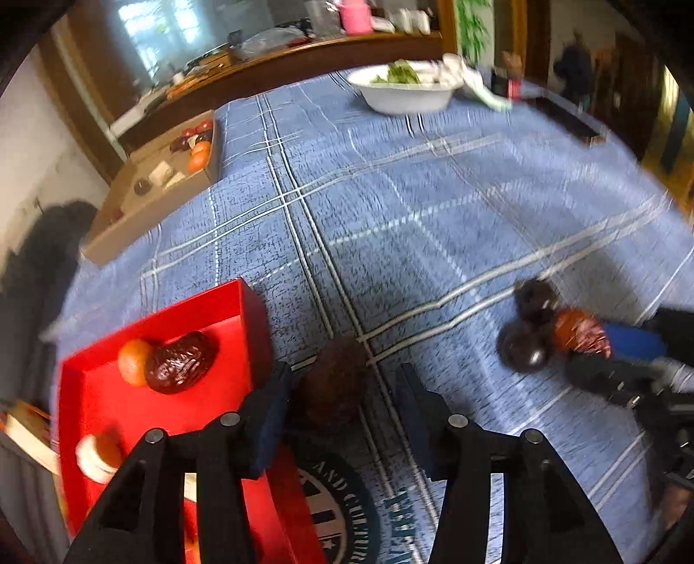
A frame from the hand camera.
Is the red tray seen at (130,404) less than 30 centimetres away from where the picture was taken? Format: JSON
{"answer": true}
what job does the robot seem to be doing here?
It seems to be sorting small food items between the table and the trays.
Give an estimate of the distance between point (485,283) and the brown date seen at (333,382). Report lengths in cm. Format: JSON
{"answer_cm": 10.7}
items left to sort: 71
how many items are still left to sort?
71 items
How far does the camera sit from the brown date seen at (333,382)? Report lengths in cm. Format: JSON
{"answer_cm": 11.3}
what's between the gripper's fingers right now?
a dark brown, date-like item
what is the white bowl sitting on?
the blue tablecloth with white lines
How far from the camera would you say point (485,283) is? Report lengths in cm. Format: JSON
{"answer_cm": 14.5}
